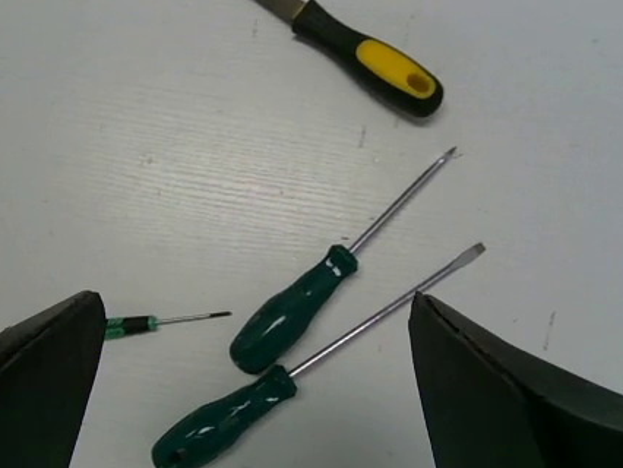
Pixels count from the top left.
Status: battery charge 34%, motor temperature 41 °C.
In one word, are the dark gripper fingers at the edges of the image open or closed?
Open
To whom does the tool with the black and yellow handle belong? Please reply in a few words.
The photo cannot show that.
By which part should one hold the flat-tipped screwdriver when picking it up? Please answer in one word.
Handle
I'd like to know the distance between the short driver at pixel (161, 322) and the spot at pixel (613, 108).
0.330 meters
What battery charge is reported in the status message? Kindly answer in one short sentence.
The reported battery charge is 34%.
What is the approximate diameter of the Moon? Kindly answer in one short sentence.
The Moon is approximately 3,474 kilometres in diameter.
